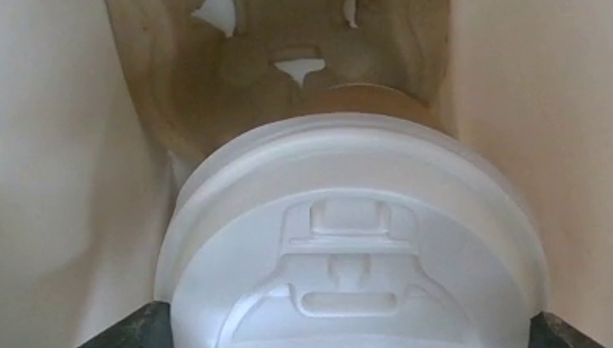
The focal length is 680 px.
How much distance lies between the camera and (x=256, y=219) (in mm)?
125

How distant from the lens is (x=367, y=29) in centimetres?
22.0

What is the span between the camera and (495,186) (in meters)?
0.13

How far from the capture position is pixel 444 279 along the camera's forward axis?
0.13 m

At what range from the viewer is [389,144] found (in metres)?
0.13

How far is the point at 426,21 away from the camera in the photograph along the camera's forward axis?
21.8 cm

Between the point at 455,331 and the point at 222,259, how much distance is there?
4.7cm

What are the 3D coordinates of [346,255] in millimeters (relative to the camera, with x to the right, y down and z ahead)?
(8, 15, 127)

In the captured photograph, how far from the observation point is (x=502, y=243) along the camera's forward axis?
4.98 inches

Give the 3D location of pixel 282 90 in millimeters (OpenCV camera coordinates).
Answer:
(-7, -27, 228)

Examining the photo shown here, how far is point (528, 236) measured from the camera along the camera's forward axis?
0.427 ft

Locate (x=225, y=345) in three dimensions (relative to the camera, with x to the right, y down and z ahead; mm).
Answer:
(-16, 34, 133)

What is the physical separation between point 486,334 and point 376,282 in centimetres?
2.5

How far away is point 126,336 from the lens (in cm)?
12.1
